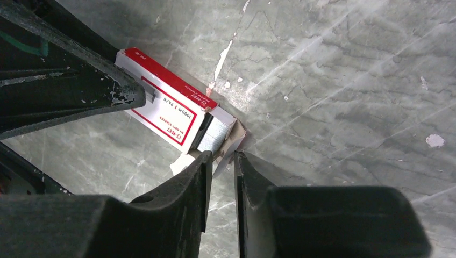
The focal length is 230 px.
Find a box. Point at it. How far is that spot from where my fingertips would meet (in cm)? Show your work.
Where the fingertips would meet: pixel (223, 157), depth ~ 14.9 cm
Box: pixel (178, 107), depth ~ 14.3 cm
Ahead = object depth - fingertip depth = 14.3 - 14.9 = -0.6 cm
Right of the fingertips ~ -2.7 cm
Down from the fingertips ~ -3.1 cm
Distance = sqrt(ahead**2 + right**2 + down**2) = sqrt((-0.6)**2 + (-2.7)**2 + (-3.1)**2) = 4.2 cm
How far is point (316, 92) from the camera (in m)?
0.126
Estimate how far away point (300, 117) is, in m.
0.134
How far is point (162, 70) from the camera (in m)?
0.148
